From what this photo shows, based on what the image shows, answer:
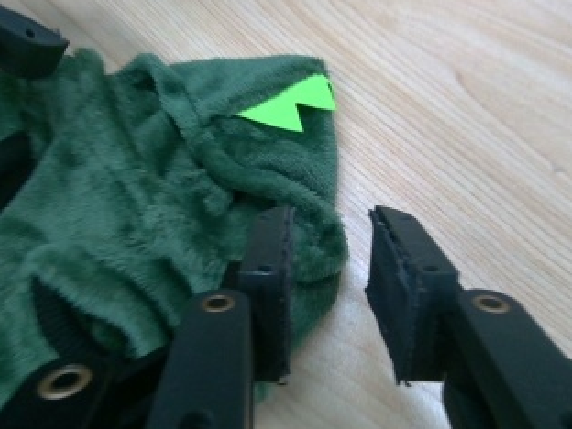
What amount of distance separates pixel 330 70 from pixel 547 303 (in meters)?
0.129

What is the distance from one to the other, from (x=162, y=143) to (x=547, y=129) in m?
0.155

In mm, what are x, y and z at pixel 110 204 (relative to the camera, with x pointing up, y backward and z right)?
(3, -127, -55)

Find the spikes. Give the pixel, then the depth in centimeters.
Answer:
(290, 105), 15.1 centimeters

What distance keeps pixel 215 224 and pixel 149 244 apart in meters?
0.027

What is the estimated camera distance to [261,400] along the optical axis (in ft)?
0.422

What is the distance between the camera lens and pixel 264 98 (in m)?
0.154

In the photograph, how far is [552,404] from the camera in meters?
0.047

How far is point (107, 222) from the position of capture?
0.122 metres

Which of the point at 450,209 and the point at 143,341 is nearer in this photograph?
the point at 143,341

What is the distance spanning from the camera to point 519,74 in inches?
6.67

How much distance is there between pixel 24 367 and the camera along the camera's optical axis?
10.2 centimetres

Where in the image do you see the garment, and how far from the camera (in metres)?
(138, 204), 0.123 metres

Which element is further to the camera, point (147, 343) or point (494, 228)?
point (494, 228)

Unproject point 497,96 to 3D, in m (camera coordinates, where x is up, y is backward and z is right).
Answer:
(0.050, -0.166, 0.090)

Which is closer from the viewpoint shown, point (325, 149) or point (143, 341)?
point (143, 341)

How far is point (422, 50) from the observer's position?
0.594 ft

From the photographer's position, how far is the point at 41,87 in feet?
0.555

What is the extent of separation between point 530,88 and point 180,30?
0.556 ft
